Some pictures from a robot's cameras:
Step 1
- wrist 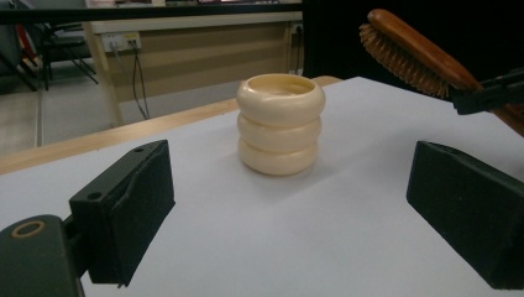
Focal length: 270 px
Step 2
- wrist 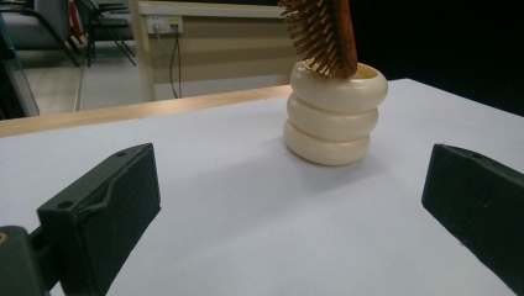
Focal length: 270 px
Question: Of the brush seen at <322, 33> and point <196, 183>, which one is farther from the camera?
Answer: Point <196, 183>

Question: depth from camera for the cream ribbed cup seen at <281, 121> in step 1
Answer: About 28.1 cm

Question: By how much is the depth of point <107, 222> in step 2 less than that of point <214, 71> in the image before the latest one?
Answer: 159.9 cm

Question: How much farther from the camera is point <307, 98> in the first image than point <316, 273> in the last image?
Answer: 9.3 cm

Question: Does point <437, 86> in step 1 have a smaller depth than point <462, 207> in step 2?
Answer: No

